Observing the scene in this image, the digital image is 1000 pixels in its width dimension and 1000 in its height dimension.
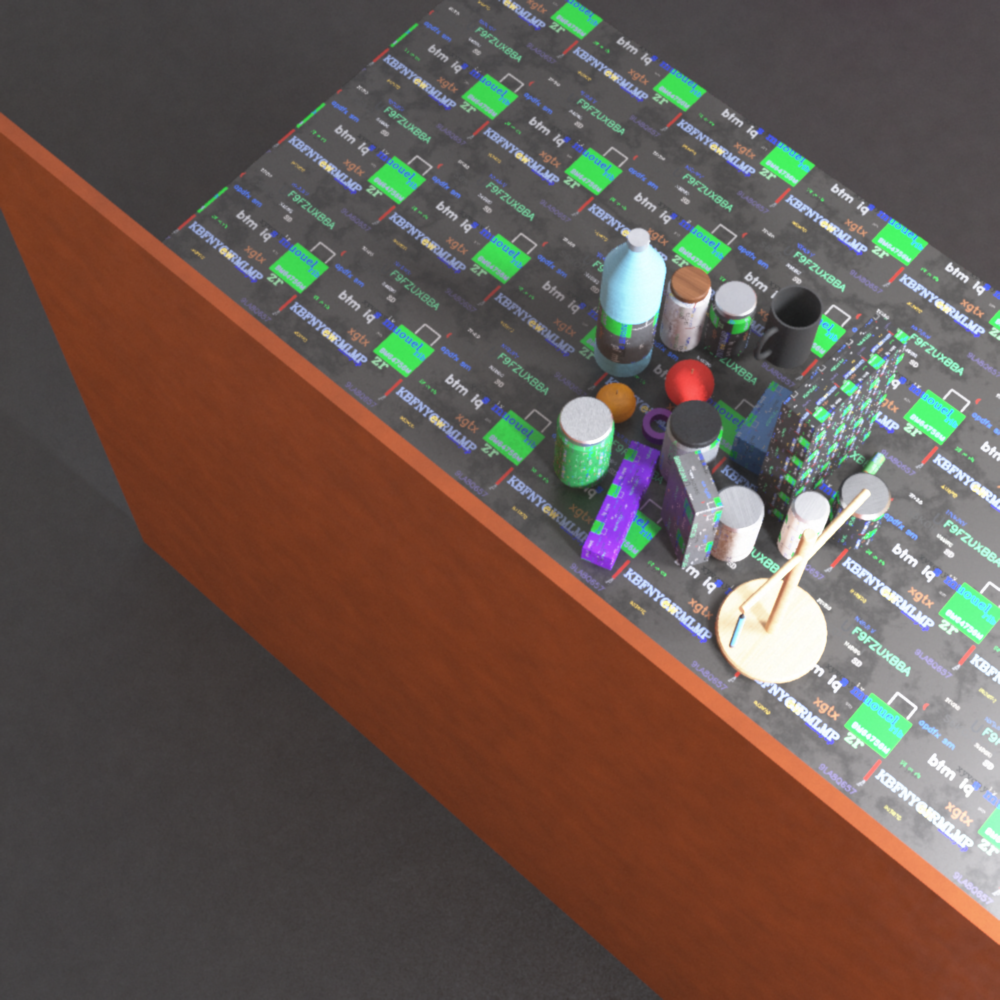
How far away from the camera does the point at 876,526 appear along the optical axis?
2480 mm

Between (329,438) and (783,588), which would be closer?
(329,438)

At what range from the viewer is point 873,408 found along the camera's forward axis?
2.49m

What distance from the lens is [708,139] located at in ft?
9.35

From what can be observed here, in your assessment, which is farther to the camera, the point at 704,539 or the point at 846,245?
the point at 846,245

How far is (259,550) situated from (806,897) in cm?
110.1

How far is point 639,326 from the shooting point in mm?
2528

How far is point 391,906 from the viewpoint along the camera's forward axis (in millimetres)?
3114

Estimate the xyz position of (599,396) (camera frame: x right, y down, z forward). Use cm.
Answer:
(14.8, -15.4, 259.3)

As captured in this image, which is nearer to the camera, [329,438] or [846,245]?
[329,438]

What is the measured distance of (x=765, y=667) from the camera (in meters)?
2.44

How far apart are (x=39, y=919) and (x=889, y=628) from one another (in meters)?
1.60

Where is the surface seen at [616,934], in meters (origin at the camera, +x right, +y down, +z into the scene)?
(0.196, 0.732, 2.940)

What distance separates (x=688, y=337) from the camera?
2.64 meters

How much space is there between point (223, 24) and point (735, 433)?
1.94 metres

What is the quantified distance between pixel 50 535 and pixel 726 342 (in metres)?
1.49

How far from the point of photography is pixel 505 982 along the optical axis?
10.036 feet
